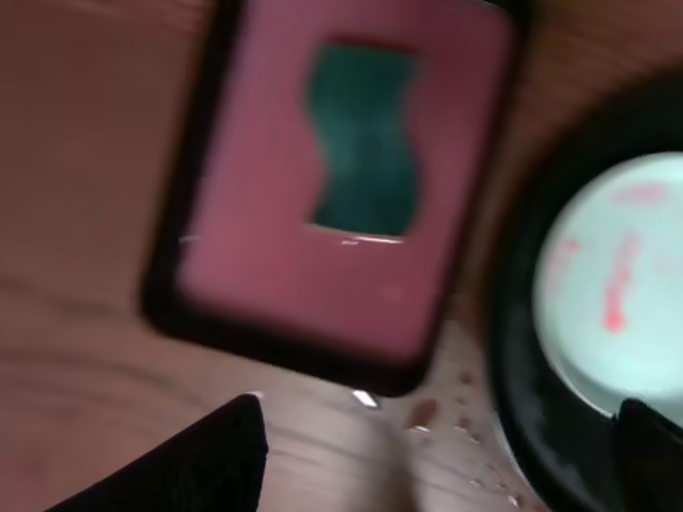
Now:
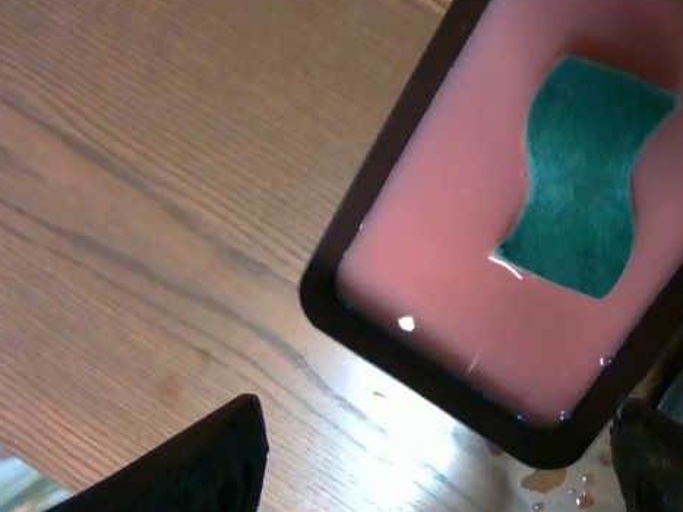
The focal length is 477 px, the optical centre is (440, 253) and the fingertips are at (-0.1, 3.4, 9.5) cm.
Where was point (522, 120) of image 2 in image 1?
[303, 110]
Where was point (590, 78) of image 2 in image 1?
[346, 62]
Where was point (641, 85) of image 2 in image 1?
[385, 56]
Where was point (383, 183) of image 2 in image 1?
[193, 193]
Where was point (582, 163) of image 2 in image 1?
[359, 131]
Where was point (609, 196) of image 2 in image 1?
[387, 151]
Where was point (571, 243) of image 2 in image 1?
[369, 198]
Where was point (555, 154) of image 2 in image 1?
[338, 129]
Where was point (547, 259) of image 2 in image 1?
[355, 217]
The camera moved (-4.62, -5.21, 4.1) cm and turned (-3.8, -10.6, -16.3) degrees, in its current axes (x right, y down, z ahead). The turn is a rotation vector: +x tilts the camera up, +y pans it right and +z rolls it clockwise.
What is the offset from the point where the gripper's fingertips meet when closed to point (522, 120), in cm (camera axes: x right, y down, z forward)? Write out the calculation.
Match in image 1: (303, 110)
Lens distortion: small
Without the rotation = (303, 110) rotated by (3.8, 10.6, 16.3) degrees = (441, 59)
Parallax in x = 441 - 522 = -81 px
Pixels from centre = 441 - 440 = 1 px
Depth = (focal length × move right - pixels from centre × move ahead) / parallax = (477 × (-4.62) - 1 × 4.1) / (-81) = (-2203.74 - 4.1) / (-81) = -2207.84 / (-81) = 27.3 cm
Right of the camera = (x - centre x) × depth / focal length = (522 - 440) × 27.3 / 477 = 4.7 cm
Down from the camera = (y - centre y) × depth / focal length = (120 - 253) × 27.3 / 477 = -7.6 cm
From the fingertips = (right, down, depth) - fingertips = (4.7, -7.6, 27.3) - (-0.1, 3.4, 9.5) = (4.8, -11.0, 17.8) cm
If I closed now, would that point be between the fingertips? no
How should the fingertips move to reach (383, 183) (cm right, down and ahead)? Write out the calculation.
Match in image 1: (193, 193)
Lens distortion: small
Without the rotation = (193, 193) rotated by (3.8, 10.6, 16.3) degrees = (321, 115)
Parallax in y = 115 - 183 = -68 px
Pixels from centre = 115 - 253 = -138 px
Depth = (focal length × move down - pixels from centre × move ahead) / parallax = (477 × (-5.21) - (-138) × 4.1) / (-68) = (-2485.17 - (-565.8)) / (-68) = -1919.37 / (-68) = 28.2 cm
Right of the camera = (x - centre x) × depth / focal length = (383 - 440) × 28.2 / 477 = -3.4 cm
Down from the camera = (y - centre y) × depth / focal length = (183 - 253) × 28.2 / 477 = -4.1 cm
From the fingertips = (right, down, depth) - fingertips = (-3.4, -4.1, 28.2) - (-0.1, 3.4, 9.5) = (-3.3, -7.5, 18.7) cm
If I closed now, would that point be between the fingertips? no
